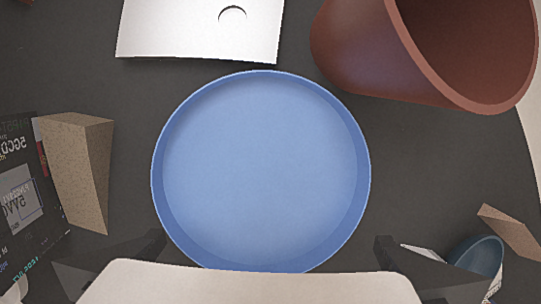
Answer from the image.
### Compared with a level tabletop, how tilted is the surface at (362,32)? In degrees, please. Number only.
87

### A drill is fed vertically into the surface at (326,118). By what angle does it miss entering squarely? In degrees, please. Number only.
0

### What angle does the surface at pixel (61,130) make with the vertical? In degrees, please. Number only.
66

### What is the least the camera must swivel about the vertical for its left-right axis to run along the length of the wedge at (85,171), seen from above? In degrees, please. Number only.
76

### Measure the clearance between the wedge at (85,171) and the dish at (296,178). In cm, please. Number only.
4.2

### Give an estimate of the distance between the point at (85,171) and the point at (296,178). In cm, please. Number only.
14.8

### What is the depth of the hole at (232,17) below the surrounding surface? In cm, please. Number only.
0.6

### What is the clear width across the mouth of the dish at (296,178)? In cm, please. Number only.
14.5

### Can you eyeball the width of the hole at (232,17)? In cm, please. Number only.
1.8

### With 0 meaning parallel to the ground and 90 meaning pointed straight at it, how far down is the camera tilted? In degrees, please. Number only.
78

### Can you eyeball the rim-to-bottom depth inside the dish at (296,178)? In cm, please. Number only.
2.0

